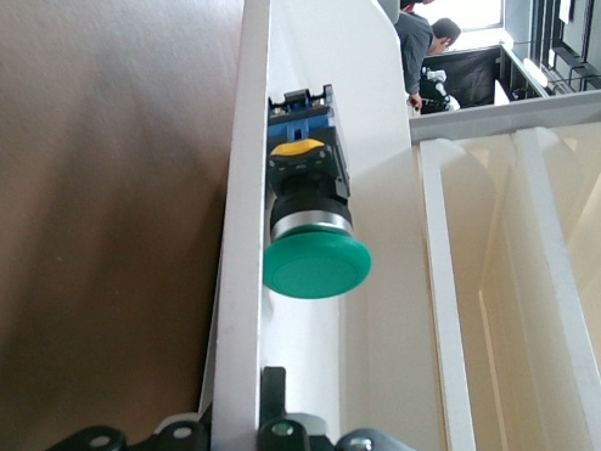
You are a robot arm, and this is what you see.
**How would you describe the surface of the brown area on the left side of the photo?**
It is a mostly plain surface with soft, darker shadows across it.

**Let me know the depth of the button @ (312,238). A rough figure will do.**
Roughly 15cm

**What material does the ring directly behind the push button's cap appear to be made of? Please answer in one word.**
Metal

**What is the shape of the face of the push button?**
Round and slightly domed

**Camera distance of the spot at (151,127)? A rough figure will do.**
Roughly 26cm

